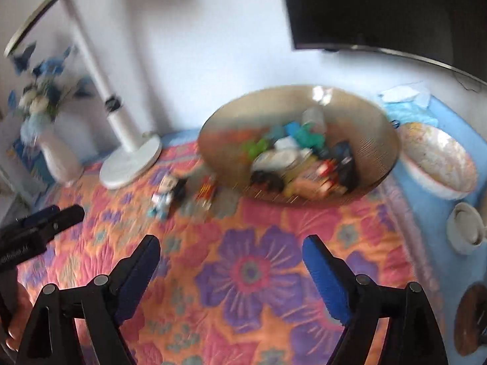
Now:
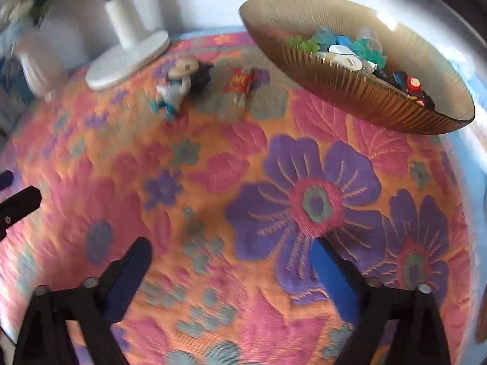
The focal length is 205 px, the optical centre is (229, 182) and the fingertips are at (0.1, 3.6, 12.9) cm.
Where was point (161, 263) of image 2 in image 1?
[158, 310]
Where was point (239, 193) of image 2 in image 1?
[203, 268]
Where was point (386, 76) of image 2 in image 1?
[327, 152]
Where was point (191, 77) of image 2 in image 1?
[173, 191]
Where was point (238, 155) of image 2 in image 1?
[203, 245]
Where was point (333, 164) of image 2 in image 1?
[266, 243]
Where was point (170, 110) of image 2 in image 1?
[162, 215]
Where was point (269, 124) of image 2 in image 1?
[224, 221]
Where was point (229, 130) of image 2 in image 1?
[198, 229]
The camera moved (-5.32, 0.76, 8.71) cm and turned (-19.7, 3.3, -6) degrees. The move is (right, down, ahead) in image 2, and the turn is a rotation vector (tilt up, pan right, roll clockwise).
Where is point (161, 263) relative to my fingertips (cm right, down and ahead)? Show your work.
In image 1: (158, 310)
Lens distortion: too large to triangulate
Estimated depth ≈ 12.0 cm
Right of the camera ≈ -4.4 cm
Down from the camera ≈ 5.3 cm
Offset = (right, down, depth) - fingertips = (-4.4, 5.3, 12.0) - (0.1, 3.6, 12.9) = (-4.5, 1.7, -0.9) cm
If I closed now, would that point be between the fingertips? maybe
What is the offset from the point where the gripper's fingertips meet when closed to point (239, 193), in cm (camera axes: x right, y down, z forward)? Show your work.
In image 1: (203, 268)
Lens distortion: small
Without the rotation = (203, 268) rotated by (19.7, -3.3, 6) degrees = (188, 190)
Shift in x = 188 - 239 = -51 px
Pixels from centre = 188 - 229 = -41 px
Depth = (focal length * move right - pixels from centre * move ahead) / shift = (205 * (-5.32) - (-41) * 8.71) / (-51) = (-1090.6 - (-357.11)) / (-51) = -733.49 / (-51) = 14.4 cm
Right of the camera = (x - centre x) * depth / focal length = (239 - 229) * 14.4 / 205 = 0.7 cm
Down from the camera = (y - centre y) * depth / focal length = (193 - 182) * 14.4 / 205 = 0.8 cm
Offset = (right, down, depth) - fingertips = (0.7, 0.8, 14.4) - (0.1, 3.6, 12.9) = (0.6, -2.8, 1.5) cm
If I closed now, would that point be between the fingertips? no
